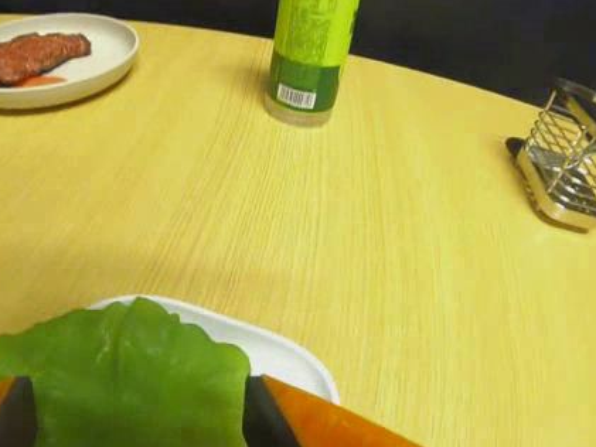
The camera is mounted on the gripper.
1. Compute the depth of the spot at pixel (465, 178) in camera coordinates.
40.7 centimeters.
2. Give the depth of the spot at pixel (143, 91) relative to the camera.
Its depth is about 39.7 centimeters.
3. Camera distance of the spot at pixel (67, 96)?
About 34.0 centimeters from the camera.
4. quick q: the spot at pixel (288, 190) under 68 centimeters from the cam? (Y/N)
Y
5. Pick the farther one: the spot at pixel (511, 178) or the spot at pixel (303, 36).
The more distant is the spot at pixel (511, 178).
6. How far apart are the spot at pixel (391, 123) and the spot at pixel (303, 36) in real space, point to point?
~15.3 centimeters
